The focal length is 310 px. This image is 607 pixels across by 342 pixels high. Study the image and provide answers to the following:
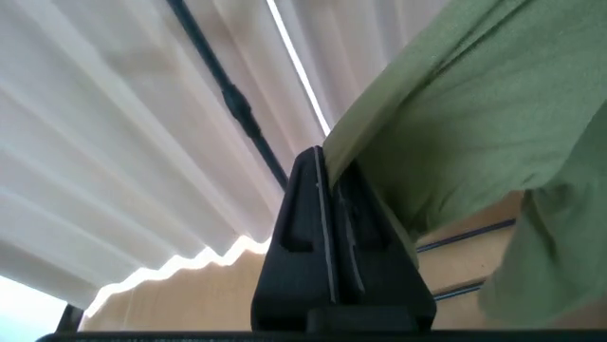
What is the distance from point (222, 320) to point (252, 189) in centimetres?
55.8

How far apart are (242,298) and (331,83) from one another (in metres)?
0.908

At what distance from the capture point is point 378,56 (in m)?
0.772

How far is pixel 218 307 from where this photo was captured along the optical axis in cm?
122.7

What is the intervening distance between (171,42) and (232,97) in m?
0.366

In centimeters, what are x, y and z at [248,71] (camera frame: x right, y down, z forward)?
(-12.9, -25.1, 77.8)

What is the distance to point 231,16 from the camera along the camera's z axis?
69.0cm

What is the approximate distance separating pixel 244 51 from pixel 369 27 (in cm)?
30.3

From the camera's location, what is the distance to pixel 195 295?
4.239 ft

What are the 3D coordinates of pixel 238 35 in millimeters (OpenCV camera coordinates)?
(-142, -316, 718)

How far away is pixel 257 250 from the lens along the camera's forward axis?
4.367ft

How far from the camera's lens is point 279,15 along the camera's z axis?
2.265ft

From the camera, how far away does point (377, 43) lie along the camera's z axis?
74.9 centimetres

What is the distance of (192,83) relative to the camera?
77.7 cm

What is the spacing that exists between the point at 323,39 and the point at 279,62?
123mm

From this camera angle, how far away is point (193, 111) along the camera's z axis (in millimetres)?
827

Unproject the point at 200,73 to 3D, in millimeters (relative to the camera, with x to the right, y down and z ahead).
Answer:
(-239, -237, 747)

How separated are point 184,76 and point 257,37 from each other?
205 millimetres
